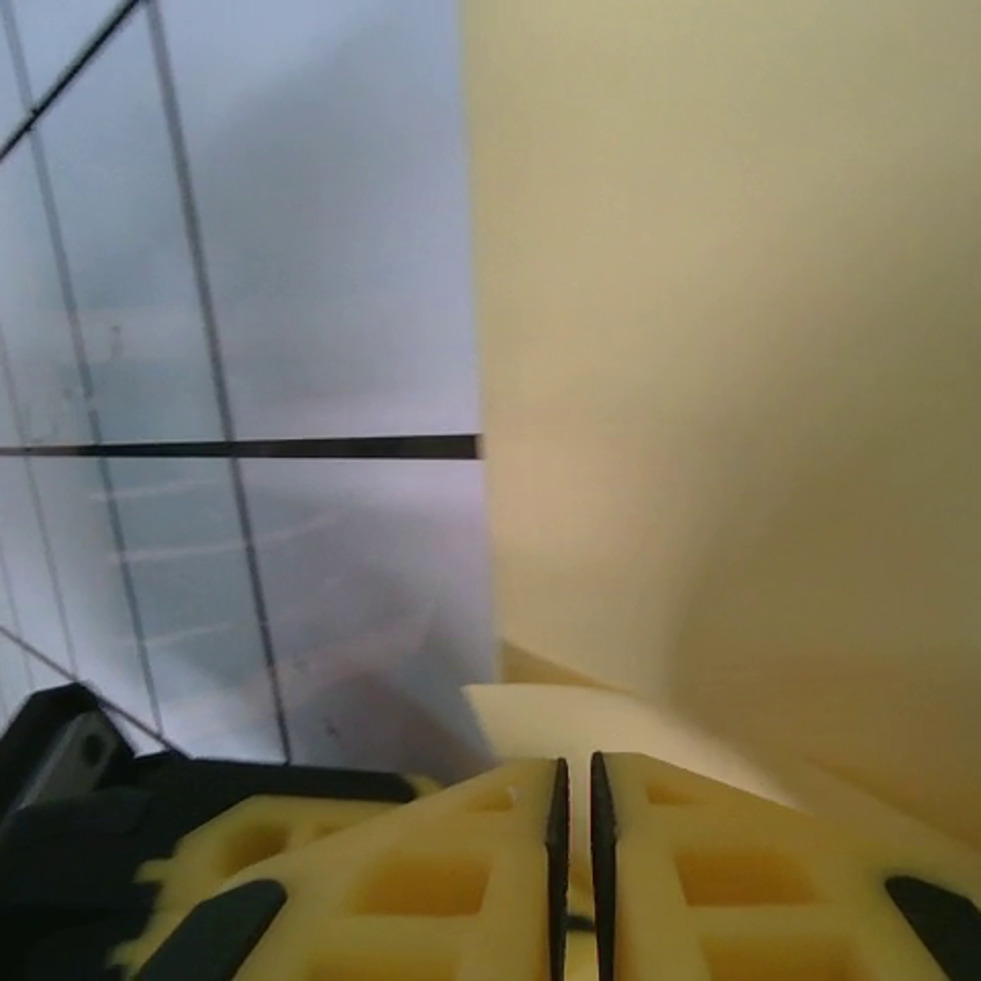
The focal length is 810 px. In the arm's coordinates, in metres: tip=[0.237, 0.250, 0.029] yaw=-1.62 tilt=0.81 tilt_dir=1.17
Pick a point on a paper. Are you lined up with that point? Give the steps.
Paper: at (851, 348)
Spot straight below the gripper: (684, 735)
Offset right in the picture ≈ 0.022 m
Offset up in the picture ≈ 0.051 m
Picture right, in the arm's axes = (cos(yaw), sin(yaw)) = (cos(-1.62), sin(-1.62)) = (-0.049, -0.999)
Picture up, in the arm's axes = (-sin(yaw), cos(yaw)) = (0.999, -0.049)
Move = offset right × picture right + offset up × picture up = 0.022 × (-0.049, -0.999) + 0.051 × (0.999, -0.049) = (0.050, -0.024) m
Target = tip + move = (0.237, 0.250) + (0.050, -0.024) = (0.287, 0.226) m
Length of the move = √(0.050² + (-0.024)²) = 0.055 m
Lined up (within 0.02 m)? 0.055 ≥ 0.02, so no
